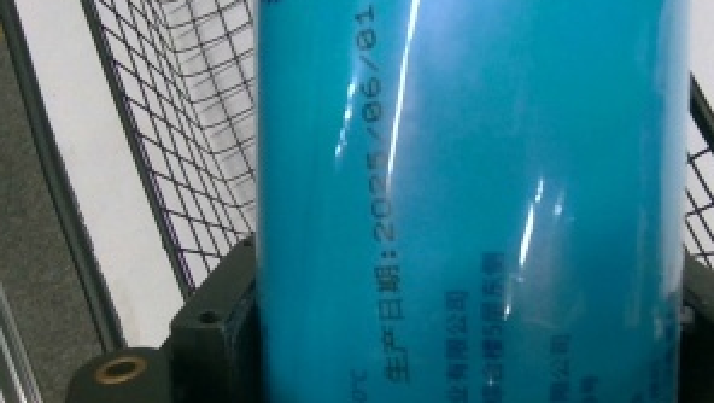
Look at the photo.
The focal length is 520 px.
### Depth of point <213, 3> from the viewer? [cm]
25.3cm

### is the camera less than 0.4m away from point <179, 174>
yes

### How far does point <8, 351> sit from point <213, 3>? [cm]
98.6cm

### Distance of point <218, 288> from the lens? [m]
0.080m

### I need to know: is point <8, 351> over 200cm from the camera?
no

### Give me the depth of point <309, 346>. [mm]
62mm

